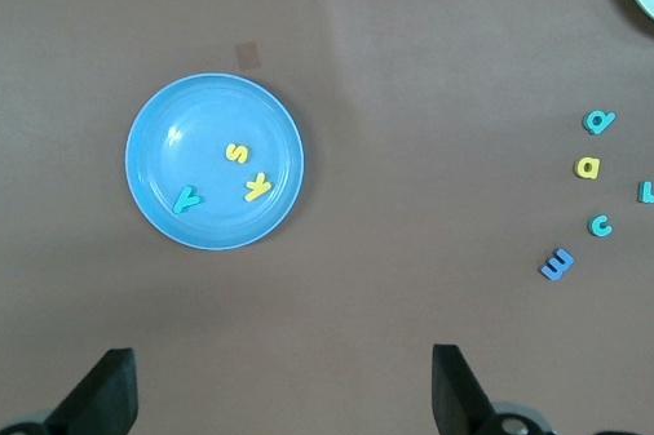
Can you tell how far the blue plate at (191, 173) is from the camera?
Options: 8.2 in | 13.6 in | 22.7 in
22.7 in
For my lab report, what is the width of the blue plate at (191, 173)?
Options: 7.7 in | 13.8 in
7.7 in
